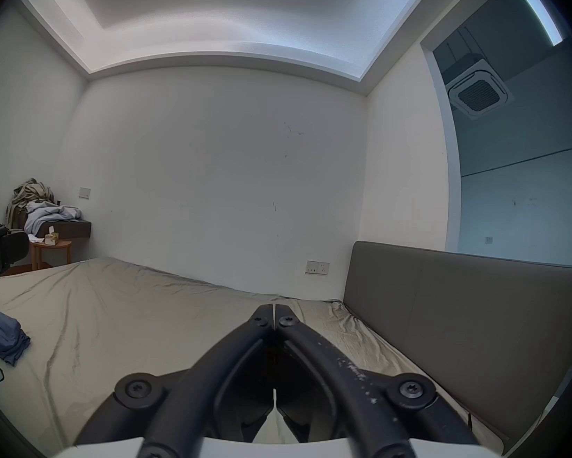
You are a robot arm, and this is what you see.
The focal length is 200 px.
The estimated depth of the point at column 275, row 153 from the camera is 1.41 m.
The estimated depth of the point at column 295, row 281 from the camera is 1.44 m.
The estimated depth of the point at column 317, row 259 from the camera is 1.46 m.
The estimated depth of the point at column 352, row 69 from the camera is 1.39 m.
